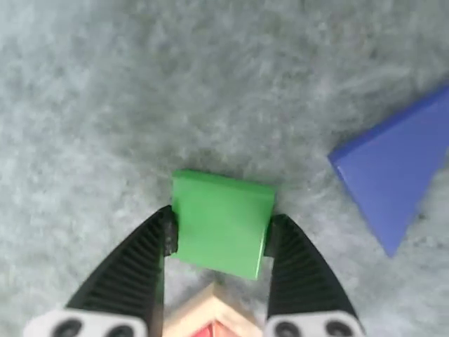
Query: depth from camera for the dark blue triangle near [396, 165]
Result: I'd estimate 10.5 cm.
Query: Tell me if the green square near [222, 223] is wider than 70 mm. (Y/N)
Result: N
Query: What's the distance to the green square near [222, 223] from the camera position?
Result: I'd say 11.3 cm.
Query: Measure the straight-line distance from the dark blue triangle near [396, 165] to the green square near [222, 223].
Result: They're about 6.2 cm apart.
